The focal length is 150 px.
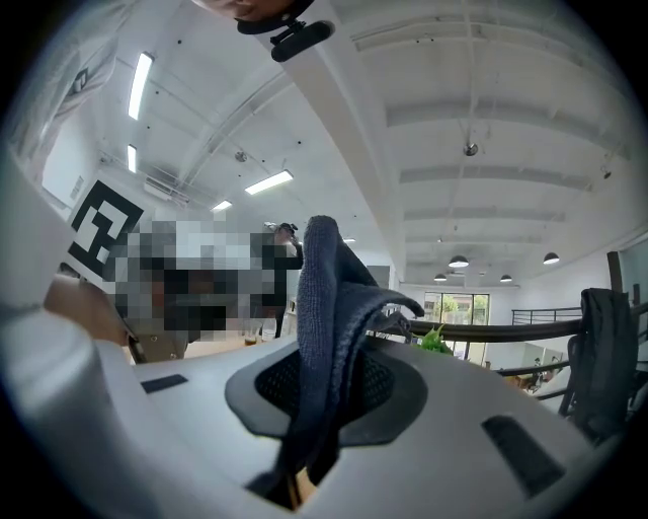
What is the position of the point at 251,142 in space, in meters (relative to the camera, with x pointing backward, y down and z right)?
(-2.393, -2.253, -1.474)

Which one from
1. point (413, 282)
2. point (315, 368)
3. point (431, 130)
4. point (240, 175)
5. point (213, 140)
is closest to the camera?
point (315, 368)

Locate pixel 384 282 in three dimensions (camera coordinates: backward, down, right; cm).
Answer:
(-496.0, 82.0, 192.2)

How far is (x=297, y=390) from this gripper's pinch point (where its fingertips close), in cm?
4.3

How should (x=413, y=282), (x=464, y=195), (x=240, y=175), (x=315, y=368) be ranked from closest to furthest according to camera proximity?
(x=315, y=368), (x=464, y=195), (x=240, y=175), (x=413, y=282)

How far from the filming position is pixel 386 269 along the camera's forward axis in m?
5.047

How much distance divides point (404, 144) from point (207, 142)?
3.682 m

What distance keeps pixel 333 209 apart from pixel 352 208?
57.9 cm

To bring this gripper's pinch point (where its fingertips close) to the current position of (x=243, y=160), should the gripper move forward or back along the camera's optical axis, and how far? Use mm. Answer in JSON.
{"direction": "forward", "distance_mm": 1876}

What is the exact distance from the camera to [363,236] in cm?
560.1

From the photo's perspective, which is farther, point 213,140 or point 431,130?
point 213,140

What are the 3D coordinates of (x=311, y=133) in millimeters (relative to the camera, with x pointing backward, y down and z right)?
(-2232, -2171, -277)

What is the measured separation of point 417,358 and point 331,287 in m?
0.060

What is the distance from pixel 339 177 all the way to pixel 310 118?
58.12 inches

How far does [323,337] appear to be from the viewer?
0.077m

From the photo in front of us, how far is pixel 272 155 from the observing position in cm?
273.9

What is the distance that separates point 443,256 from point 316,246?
6.811 m

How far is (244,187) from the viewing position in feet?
12.284

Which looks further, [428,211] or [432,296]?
[432,296]

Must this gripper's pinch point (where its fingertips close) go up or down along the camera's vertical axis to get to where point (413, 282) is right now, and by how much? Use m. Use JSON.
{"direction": "down", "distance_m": 0.958}

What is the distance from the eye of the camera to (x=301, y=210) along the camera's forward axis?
15.440 feet

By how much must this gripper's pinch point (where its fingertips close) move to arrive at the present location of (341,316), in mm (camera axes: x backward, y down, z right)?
(21, -19, 15)

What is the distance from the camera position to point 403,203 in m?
3.486

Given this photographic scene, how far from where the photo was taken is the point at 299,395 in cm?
7.3

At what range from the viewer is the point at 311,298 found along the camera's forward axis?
81 millimetres

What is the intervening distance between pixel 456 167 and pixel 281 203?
4469mm

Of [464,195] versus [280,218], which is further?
[280,218]
